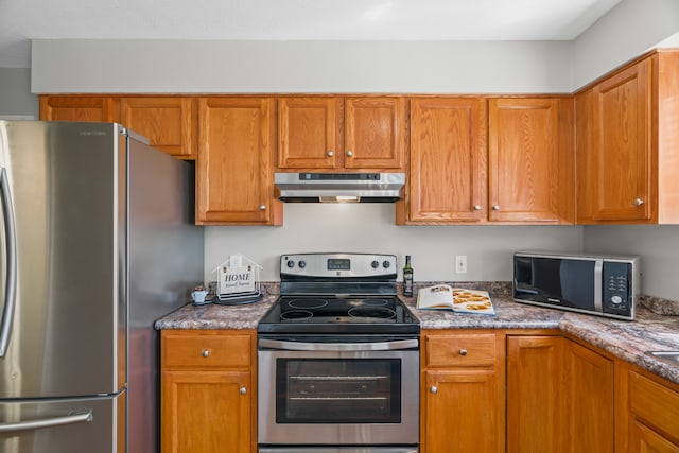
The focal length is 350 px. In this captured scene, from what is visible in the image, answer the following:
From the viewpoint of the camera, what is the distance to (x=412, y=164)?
79.7 inches

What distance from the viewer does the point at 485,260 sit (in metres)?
2.33

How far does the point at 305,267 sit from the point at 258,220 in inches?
18.5

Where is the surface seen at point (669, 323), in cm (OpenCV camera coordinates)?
(154, 45, 162)

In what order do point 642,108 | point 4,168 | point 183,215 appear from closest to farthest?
point 4,168
point 642,108
point 183,215

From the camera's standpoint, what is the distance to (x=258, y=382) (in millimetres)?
1644

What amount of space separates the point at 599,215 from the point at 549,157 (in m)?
0.43

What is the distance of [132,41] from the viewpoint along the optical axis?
6.62ft

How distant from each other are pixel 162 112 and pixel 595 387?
8.36 ft

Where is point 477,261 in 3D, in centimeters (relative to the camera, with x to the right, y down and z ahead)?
(93, 23, 233)

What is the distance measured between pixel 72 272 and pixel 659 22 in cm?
265

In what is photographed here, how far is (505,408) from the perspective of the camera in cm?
166

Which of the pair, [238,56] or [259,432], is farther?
[238,56]

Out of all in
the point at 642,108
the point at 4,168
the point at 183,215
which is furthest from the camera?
the point at 183,215

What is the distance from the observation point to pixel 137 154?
150cm

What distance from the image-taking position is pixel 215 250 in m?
2.32

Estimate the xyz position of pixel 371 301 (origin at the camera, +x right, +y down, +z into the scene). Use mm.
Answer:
(200, 466, 2156)

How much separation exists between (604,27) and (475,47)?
2.04 ft

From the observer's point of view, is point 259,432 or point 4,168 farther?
point 259,432

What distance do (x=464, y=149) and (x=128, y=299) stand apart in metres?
1.86

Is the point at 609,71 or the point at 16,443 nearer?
the point at 16,443

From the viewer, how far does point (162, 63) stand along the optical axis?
201 cm

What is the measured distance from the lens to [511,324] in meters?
1.67
